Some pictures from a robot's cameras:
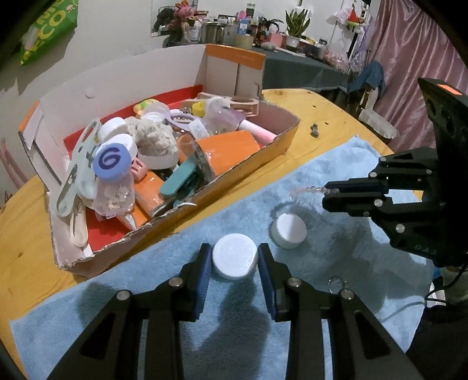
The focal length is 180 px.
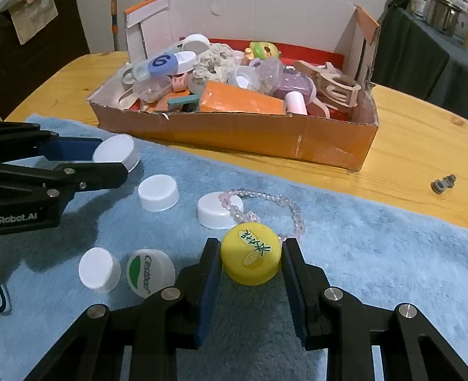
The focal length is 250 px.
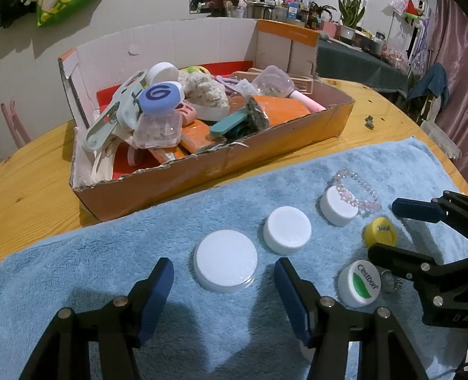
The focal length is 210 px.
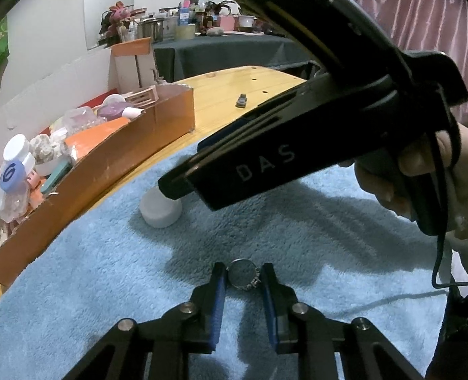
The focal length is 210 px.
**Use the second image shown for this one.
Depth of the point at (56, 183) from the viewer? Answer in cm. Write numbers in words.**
Eleven centimetres.

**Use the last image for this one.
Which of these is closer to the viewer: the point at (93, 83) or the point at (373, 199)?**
The point at (373, 199).

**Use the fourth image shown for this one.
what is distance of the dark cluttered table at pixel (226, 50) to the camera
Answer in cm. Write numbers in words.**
Sixty-five centimetres.

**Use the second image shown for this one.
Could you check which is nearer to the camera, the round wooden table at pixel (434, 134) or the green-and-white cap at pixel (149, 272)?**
The green-and-white cap.

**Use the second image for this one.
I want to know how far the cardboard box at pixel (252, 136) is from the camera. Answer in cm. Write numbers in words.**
Twenty centimetres.

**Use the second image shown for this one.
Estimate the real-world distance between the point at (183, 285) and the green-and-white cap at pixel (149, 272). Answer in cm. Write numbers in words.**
Seven centimetres.

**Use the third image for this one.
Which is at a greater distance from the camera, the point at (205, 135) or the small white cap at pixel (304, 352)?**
The point at (205, 135).

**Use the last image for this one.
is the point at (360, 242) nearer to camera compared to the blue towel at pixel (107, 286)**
No.

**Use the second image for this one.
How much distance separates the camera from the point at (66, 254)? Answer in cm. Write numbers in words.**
Seventeen centimetres.

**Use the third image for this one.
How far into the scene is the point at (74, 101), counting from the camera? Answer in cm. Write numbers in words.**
Fourteen centimetres.

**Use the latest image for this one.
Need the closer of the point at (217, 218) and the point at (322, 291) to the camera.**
The point at (322, 291).

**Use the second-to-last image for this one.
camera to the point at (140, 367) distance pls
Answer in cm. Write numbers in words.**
Seven centimetres.

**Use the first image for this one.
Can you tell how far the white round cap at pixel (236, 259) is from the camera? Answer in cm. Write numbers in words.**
Eleven centimetres.

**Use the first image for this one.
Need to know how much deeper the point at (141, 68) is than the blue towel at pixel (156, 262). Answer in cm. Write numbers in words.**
Five centimetres.

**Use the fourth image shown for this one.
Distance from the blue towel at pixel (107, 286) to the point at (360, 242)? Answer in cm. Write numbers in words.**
Nineteen centimetres.

